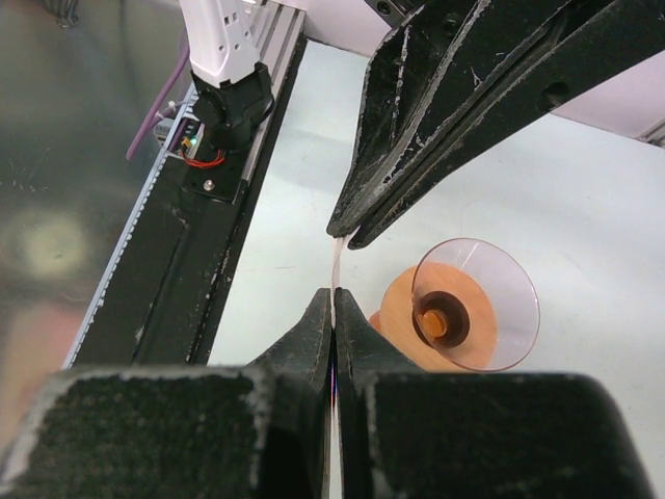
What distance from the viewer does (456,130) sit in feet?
0.422

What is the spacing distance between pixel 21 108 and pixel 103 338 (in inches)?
13.93

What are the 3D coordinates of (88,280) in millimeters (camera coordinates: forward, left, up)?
(485, 299, -34)

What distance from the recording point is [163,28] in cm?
65.5

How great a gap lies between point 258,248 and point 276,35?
0.397 meters

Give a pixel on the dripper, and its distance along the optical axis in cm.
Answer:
(476, 301), 40.7 cm

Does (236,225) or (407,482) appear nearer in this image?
(407,482)

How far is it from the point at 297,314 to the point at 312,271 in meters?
0.061

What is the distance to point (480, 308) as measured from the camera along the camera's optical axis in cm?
40.5

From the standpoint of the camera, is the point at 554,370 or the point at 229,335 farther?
the point at 554,370

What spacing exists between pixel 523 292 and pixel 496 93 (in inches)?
10.76

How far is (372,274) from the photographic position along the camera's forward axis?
1.824 ft

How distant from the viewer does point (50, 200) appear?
0.513 meters

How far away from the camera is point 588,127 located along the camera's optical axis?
75.1cm

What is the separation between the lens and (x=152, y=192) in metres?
0.539

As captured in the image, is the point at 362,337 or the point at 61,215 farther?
the point at 61,215

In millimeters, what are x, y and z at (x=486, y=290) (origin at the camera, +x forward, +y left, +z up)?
(398, -147, -38)

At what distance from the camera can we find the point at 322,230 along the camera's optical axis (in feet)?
1.866
